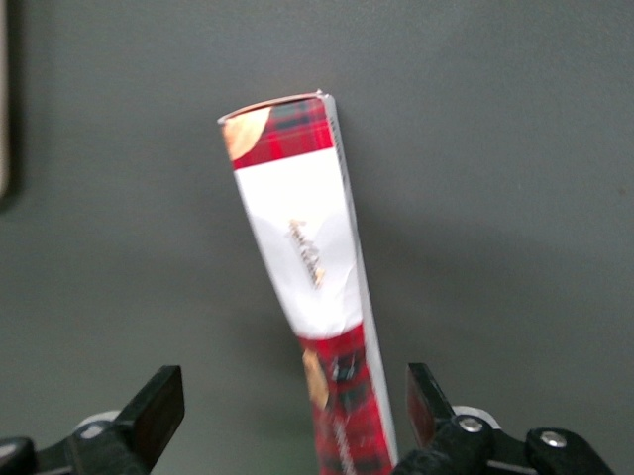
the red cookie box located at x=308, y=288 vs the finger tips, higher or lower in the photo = Higher.
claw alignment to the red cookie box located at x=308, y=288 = Right 0.8 cm, then up 3.5 cm.
